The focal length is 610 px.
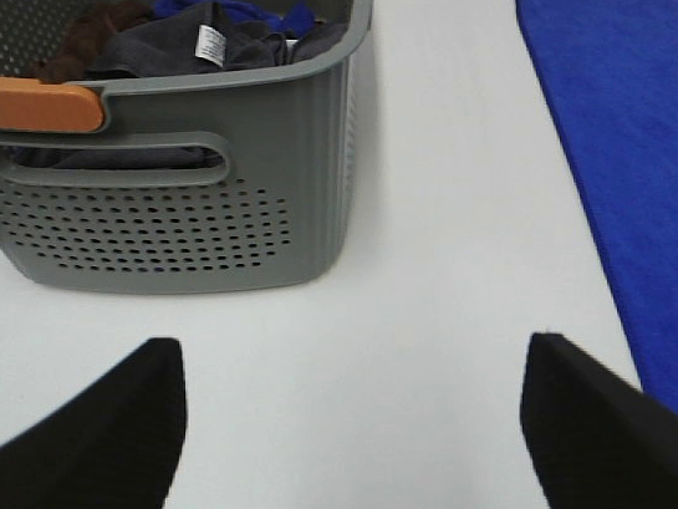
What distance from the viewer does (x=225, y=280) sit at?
0.41 meters

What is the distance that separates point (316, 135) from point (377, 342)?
0.16m

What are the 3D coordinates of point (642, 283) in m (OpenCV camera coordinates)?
(0.214, 0.020, 0.434)

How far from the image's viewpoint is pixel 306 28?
562 mm

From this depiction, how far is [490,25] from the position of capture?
0.63 metres

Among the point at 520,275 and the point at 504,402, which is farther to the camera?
the point at 520,275

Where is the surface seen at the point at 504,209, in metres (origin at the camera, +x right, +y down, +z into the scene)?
(0.129, -0.035, 0.476)

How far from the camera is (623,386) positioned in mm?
97

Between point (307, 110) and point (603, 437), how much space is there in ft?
0.77

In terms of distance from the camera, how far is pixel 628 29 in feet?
2.04

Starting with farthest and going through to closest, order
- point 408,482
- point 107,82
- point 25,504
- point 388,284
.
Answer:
point 388,284 → point 408,482 → point 107,82 → point 25,504

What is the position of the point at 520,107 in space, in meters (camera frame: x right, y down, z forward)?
(0.165, -0.134, 0.550)

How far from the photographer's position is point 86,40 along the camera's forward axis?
20.21 inches

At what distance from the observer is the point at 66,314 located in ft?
1.39

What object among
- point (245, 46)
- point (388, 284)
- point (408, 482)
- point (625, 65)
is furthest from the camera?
point (625, 65)

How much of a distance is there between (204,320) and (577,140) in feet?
1.13

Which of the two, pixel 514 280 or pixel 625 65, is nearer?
pixel 514 280

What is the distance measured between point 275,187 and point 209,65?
0.675ft

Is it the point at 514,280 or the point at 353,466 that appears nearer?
the point at 353,466

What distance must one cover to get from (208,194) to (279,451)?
0.15 m

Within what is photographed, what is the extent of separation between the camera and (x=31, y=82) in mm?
271

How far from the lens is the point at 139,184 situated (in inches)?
12.70

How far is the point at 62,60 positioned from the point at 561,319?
0.43 metres
